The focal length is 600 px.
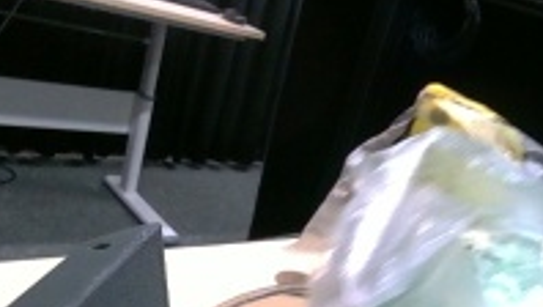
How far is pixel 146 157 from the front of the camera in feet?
8.991

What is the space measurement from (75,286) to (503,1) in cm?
159.9

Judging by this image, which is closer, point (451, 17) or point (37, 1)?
point (451, 17)

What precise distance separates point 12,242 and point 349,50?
3.687 feet

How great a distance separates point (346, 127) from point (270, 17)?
3.616ft

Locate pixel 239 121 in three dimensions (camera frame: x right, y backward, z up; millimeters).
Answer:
(-138, -2910, 144)

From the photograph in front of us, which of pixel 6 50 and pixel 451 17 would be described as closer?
pixel 451 17

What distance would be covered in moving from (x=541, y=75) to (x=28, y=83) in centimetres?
155.2

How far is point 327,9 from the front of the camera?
5.443ft

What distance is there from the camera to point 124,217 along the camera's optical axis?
216.9 cm

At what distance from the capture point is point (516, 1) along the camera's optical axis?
1463 mm

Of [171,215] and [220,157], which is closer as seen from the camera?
[171,215]

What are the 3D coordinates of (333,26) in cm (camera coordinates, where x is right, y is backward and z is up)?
(17.6, -168.5, 35.1)

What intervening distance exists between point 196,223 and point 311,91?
812 mm

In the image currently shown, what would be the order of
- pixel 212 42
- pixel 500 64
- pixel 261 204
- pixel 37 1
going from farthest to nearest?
pixel 212 42
pixel 37 1
pixel 261 204
pixel 500 64

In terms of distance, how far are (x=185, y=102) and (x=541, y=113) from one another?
1.688 m

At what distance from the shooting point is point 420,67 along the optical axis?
67.38 inches

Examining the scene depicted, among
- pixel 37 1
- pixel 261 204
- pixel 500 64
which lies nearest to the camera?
pixel 500 64

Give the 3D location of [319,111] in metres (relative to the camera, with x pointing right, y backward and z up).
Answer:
(0.145, -1.763, 0.122)

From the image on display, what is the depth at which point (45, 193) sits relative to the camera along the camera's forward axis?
220.4 centimetres

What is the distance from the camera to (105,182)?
2.370 meters

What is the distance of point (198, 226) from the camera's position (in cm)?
227.4

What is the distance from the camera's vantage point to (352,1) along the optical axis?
66.16 inches
